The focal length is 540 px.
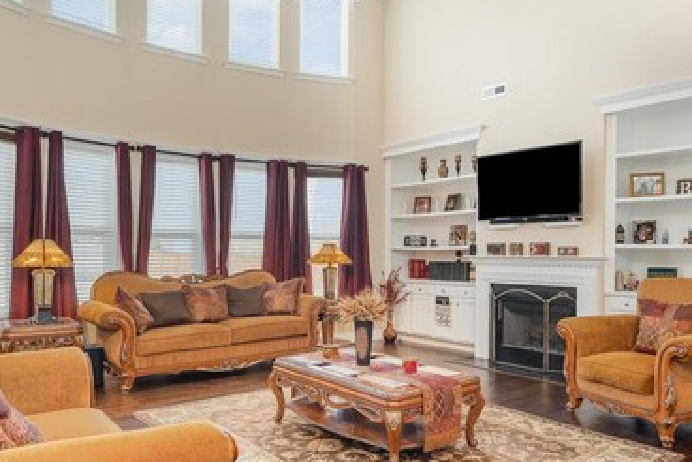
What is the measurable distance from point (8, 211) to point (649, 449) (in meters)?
5.52

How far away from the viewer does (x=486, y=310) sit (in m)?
5.96

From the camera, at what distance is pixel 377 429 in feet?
10.4

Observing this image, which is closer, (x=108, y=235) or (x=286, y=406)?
(x=286, y=406)

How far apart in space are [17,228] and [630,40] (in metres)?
5.90

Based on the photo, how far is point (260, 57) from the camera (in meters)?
6.96

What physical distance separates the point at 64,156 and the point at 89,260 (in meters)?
1.05

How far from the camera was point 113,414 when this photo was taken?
404 cm

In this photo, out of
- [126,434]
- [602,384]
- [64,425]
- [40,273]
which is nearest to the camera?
[126,434]

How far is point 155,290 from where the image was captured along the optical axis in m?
5.51

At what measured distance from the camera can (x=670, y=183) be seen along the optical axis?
16.4 ft

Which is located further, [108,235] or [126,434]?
[108,235]

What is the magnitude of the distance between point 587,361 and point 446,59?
4.49 metres

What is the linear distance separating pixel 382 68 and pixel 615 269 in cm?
435

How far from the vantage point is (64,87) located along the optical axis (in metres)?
5.43

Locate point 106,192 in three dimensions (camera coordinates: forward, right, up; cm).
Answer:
(575, -250, 39)

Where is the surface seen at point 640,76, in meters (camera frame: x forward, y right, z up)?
(5.00, 2.74, 1.43)

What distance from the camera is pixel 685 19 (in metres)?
4.69

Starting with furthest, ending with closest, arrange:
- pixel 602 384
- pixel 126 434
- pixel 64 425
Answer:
1. pixel 602 384
2. pixel 64 425
3. pixel 126 434

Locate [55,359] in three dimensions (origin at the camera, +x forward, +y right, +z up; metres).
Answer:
(2.69, -1.44, -0.65)

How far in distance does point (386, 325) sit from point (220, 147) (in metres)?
2.97

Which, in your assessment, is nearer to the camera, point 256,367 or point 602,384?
point 602,384

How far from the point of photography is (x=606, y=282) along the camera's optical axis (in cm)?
508
